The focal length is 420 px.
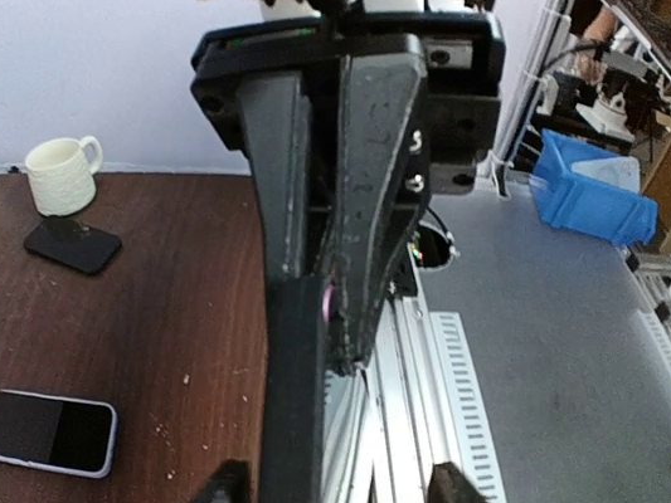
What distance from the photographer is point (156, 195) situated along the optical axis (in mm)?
601

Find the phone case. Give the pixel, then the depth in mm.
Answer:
[48,430], 317 mm

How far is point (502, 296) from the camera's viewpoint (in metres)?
0.538

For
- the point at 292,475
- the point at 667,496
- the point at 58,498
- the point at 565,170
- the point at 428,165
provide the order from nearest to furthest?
1. the point at 292,475
2. the point at 428,165
3. the point at 58,498
4. the point at 667,496
5. the point at 565,170

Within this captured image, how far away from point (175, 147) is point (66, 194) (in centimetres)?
21.7

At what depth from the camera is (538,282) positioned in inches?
22.32

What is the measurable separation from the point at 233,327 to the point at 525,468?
34.7 cm

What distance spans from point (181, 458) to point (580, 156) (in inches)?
31.78

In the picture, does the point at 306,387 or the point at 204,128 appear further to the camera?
the point at 204,128

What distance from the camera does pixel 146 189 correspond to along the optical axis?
0.609 metres

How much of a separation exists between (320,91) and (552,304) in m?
0.532

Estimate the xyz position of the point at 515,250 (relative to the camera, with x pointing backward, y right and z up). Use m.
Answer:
(-0.608, 0.275, 0.002)

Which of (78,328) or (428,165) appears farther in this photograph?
(78,328)

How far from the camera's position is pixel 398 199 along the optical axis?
0.478 feet

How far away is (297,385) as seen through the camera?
79 mm

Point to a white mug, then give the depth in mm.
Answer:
(61, 174), 503 mm

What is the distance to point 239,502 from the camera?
82 millimetres

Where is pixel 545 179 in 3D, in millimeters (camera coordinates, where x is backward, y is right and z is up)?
(-678, 369, 129)

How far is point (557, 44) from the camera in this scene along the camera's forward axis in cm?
55.9
